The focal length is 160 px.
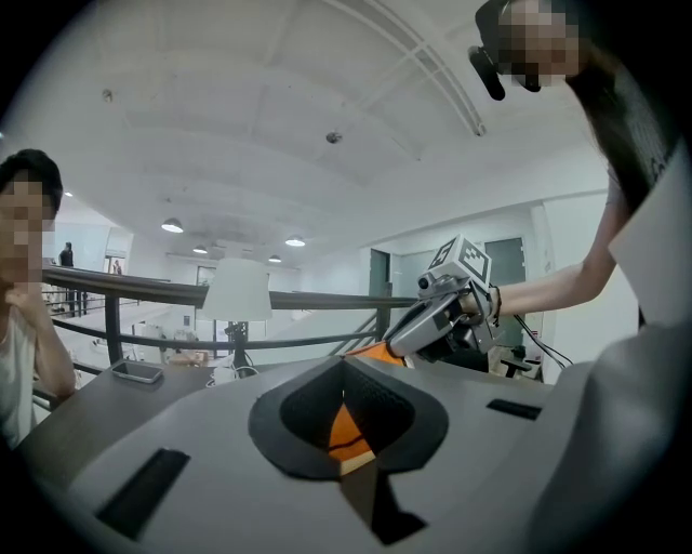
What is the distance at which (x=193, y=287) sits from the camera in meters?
0.463

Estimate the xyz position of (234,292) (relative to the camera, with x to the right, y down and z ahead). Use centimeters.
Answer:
(-28.9, 4.0, 38.0)

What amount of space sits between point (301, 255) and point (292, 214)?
158.8 cm

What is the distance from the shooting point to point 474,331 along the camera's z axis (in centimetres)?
17.6

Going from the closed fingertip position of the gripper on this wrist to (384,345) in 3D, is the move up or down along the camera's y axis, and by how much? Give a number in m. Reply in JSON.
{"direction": "down", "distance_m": 0.028}

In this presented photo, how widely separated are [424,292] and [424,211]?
273.6 cm

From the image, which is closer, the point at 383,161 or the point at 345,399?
the point at 345,399

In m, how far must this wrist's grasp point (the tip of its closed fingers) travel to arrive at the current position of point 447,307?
0.137

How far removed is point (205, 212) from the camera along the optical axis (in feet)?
12.148

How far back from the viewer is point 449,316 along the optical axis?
0.588 ft

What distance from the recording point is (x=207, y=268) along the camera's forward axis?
4.923 meters

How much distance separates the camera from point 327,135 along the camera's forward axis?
162.3cm

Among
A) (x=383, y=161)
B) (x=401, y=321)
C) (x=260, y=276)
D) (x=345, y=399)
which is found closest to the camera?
(x=345, y=399)

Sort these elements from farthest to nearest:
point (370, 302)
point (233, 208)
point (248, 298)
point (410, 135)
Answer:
point (233, 208), point (410, 135), point (370, 302), point (248, 298)

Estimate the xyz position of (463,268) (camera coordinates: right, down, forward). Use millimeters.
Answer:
(146, -10, 175)

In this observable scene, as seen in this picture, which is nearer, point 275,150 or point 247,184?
point 275,150

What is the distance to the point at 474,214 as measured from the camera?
182.5 centimetres

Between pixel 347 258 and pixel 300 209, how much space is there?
1.911 meters

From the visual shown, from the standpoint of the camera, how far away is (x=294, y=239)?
4262 millimetres

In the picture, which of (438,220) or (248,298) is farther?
(438,220)

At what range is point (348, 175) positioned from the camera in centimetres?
319.7

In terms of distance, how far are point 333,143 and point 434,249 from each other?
11.743 feet

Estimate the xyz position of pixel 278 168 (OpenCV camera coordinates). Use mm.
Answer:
(-1367, -2257, 2873)

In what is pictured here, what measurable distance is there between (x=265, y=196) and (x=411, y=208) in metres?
3.401

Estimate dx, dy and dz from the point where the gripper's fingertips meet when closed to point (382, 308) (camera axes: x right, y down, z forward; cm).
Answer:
(23.7, 15.4, 92.8)

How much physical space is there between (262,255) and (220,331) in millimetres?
3181

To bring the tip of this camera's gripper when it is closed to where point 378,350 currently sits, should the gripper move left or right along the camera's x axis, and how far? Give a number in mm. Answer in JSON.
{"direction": "right", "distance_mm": 32}
